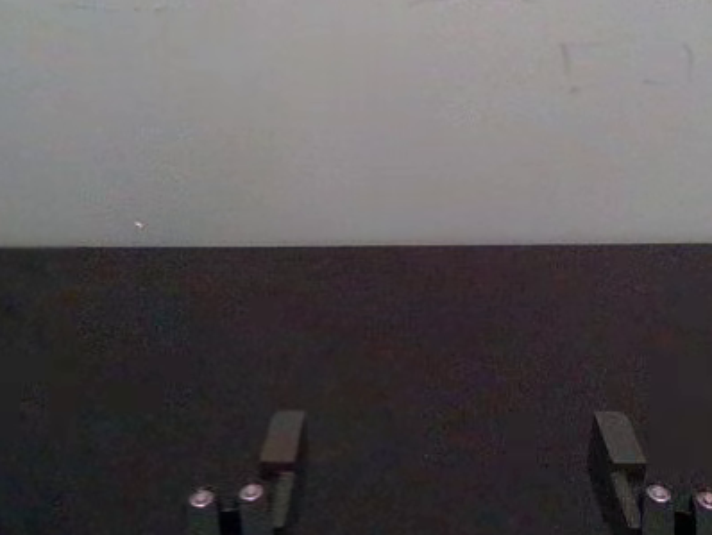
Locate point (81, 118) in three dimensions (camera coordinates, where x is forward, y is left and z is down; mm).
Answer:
(407, 155, -85)

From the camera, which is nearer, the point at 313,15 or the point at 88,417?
the point at 88,417

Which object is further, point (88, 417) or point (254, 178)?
point (254, 178)

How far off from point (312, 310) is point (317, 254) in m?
0.050

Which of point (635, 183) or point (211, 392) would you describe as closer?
point (211, 392)

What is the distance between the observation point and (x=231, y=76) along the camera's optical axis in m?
0.379

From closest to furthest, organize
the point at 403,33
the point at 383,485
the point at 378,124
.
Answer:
the point at 383,485, the point at 403,33, the point at 378,124

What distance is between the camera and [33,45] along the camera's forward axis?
1.266ft

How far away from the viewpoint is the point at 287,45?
364 millimetres

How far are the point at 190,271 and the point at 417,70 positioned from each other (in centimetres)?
16.8

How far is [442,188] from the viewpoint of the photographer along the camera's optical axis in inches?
15.68

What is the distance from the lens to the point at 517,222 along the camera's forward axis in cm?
40.5

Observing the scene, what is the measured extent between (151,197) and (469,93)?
7.84 inches

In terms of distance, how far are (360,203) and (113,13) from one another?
0.544 ft

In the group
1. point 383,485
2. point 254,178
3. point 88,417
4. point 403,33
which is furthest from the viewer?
point 254,178

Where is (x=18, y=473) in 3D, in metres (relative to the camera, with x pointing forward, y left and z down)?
(0.302, 0.135, 0.082)

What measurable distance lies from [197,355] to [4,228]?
0.192 metres

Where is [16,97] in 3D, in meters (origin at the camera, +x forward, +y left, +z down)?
(0.405, 0.190, -0.096)

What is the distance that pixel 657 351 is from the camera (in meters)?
0.321

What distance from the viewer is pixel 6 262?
434mm

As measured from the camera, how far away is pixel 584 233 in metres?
0.404

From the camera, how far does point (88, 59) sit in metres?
0.386

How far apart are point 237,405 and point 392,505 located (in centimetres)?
8.6
